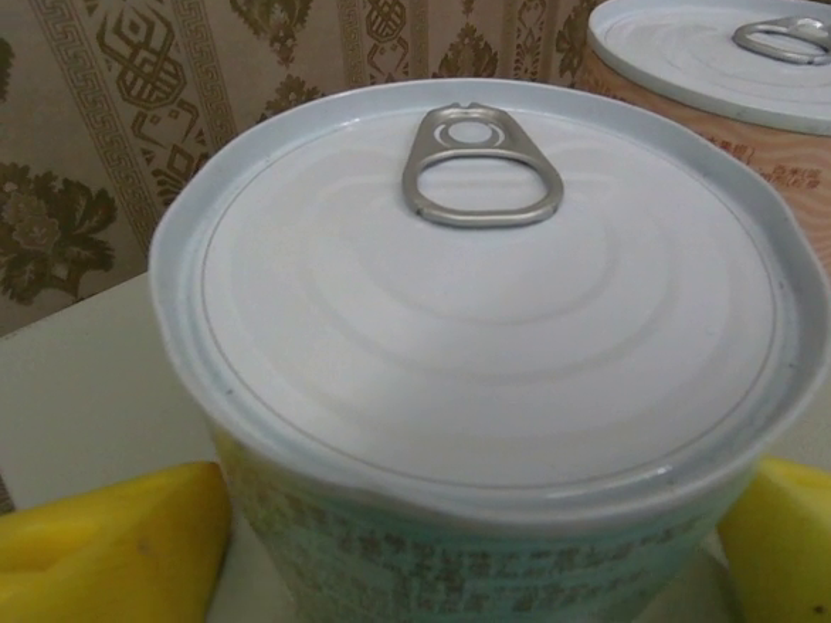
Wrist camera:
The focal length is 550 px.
Question: As viewed from the wrist camera, by how much is the teal-labelled can at (484, 325) above or below the gripper's line, in inches? Reply in plain English.
Answer: You need 1.8 inches up.

Question: In gripper terms, how much left/right and up/down until the tool tip points at the pinkish can at (766, 98), in inches? Reply in plain English.
Answer: It needs 2.0 inches to the right and 2.3 inches up.

Question: Along the direction of approach, how far does the pinkish can at (766, 98) lie ahead of the tips, in inches? Reply in plain English.
Answer: 1.2 inches forward.

